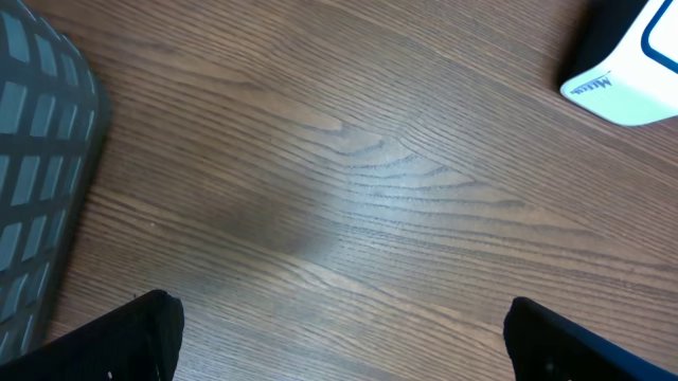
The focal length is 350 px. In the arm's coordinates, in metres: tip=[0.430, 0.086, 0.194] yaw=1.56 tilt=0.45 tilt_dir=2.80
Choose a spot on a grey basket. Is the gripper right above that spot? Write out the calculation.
Grey basket: pixel (55, 112)
Going straight down, the gripper lands at: (303, 223)
Gap right in the picture ~ -0.139 m
Gap up in the picture ~ 0.073 m
Picture right, in the arm's axes = (cos(yaw), sin(yaw)) = (cos(1.56), sin(1.56)) = (0.011, 1.000)
Picture up, in the arm's axes = (-sin(yaw), cos(yaw)) = (-1.000, 0.011)
Move = gap right * picture right + gap up * picture up = -0.139 * (0.011, 1.000) + 0.073 * (-1.000, 0.011) = (-0.075, -0.138) m
New position = tip + move = (0.430, 0.086) + (-0.075, -0.138) = (0.355, -0.052) m
Distance to move = sqrt((-0.075)**2 + (-0.138)**2) = 0.157 m
Lined up (within 0.02 m)? 0.157 >= 0.02, so no
